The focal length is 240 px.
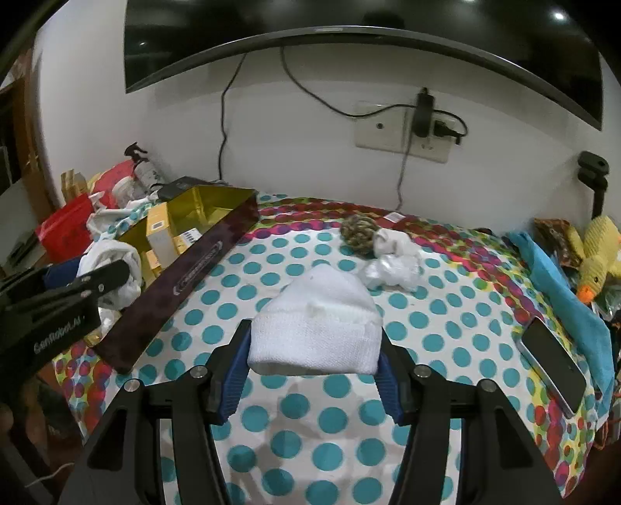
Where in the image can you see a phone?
(552, 366)

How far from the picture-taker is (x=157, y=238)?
231 millimetres

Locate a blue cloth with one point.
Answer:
(563,295)

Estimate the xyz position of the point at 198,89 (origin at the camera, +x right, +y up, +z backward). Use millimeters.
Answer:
(-248, 387, -384)

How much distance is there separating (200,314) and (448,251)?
36.5 cm

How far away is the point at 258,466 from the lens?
13.1cm

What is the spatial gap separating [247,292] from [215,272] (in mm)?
63

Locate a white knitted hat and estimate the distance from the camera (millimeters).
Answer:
(317, 331), 81 millimeters

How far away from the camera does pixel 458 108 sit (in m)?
0.277

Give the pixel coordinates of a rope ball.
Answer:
(357, 232)

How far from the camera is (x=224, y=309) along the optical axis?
10.08 inches

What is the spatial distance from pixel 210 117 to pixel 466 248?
577 mm

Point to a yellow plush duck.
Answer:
(599, 254)

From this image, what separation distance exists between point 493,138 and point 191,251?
0.504 meters

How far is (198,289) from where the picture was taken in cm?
27.9

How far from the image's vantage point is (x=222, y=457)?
134mm

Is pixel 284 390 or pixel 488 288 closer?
pixel 284 390

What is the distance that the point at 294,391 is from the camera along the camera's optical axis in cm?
18.6

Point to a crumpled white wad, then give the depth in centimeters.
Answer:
(393, 259), 27.3 centimeters

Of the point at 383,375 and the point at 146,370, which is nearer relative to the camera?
the point at 383,375

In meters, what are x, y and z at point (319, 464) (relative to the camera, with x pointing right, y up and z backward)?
(0.007, -0.153, -0.134)

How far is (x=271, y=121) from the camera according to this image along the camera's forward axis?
40.2cm

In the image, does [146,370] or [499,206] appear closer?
[146,370]
